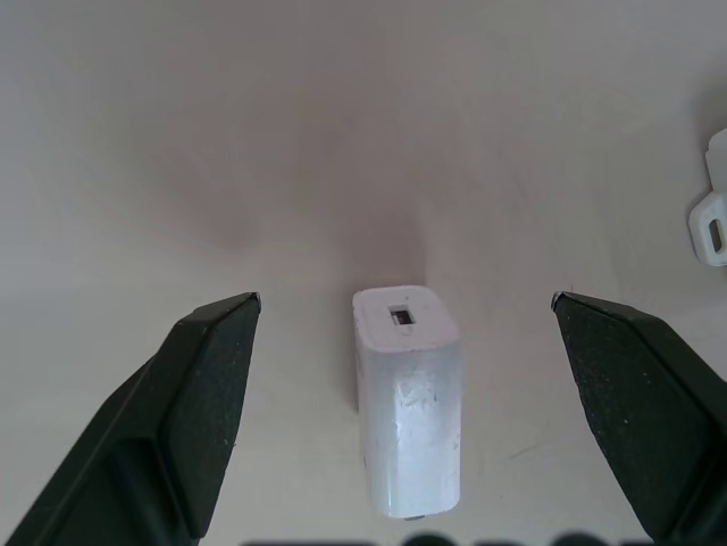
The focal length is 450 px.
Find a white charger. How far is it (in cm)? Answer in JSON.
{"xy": [407, 412], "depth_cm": 10.7}
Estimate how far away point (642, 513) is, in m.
0.07
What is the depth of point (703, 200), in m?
0.14
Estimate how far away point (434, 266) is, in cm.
13.1
